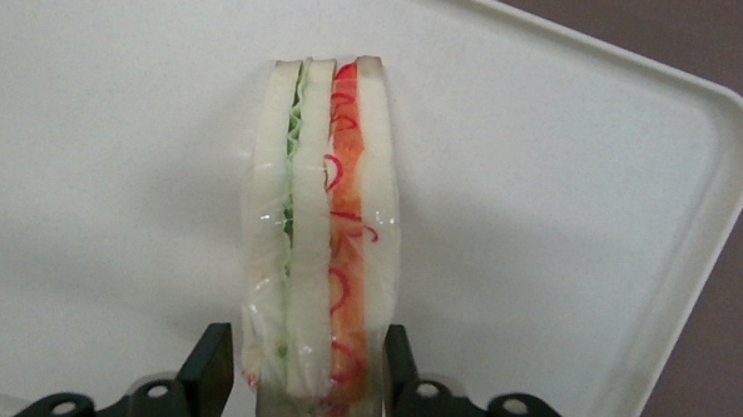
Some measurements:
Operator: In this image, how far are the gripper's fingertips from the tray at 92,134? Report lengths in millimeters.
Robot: 138 mm.
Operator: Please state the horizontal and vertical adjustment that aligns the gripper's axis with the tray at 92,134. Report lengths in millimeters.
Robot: 101 mm to the left, then 68 mm up.
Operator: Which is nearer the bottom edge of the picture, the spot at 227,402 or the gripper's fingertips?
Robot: The spot at 227,402.
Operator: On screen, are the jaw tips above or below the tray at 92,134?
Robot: Below.
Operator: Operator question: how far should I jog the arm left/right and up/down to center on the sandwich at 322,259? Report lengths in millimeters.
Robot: 5 mm to the right, then 33 mm up.
